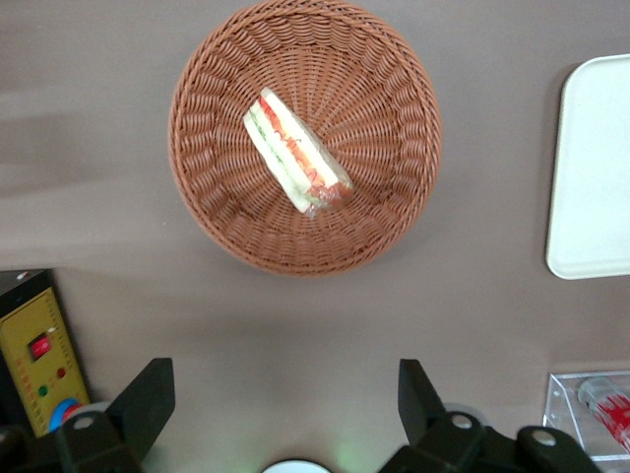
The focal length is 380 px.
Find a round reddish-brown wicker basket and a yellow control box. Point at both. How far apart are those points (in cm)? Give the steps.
Round reddish-brown wicker basket: pixel (394, 198), depth ≈ 45.0 cm
Yellow control box: pixel (44, 360), depth ≈ 49.6 cm
Difference across the image ≈ 49.2 cm
Depth difference = 49.6 − 45.0 = 4.6 cm
Distance = √(difference across the image² + depth difference²) = √(49.2² + 4.6²) = 49.4 cm
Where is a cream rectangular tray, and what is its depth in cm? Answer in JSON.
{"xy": [595, 168], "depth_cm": 46.0}
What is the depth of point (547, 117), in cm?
44.4
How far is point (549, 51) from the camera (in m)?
0.422
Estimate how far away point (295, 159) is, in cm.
36.5
